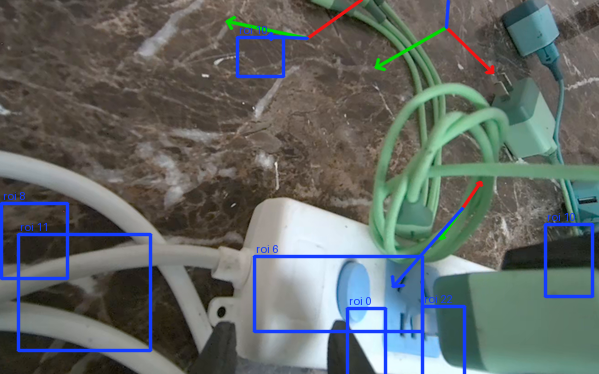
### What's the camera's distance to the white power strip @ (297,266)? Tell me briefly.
About 108 mm.

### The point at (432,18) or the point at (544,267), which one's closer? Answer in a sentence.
It's the point at (544,267).

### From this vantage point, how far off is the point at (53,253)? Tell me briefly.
Close to 96 mm.

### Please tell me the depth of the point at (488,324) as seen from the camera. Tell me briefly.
Around 98 mm.

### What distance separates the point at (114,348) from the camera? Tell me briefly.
About 95 mm from the camera.

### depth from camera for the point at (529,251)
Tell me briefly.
Somewhere near 101 mm.

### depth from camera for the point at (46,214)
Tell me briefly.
96 mm, roughly.

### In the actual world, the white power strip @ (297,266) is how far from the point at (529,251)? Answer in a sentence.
I'd say 72 mm.

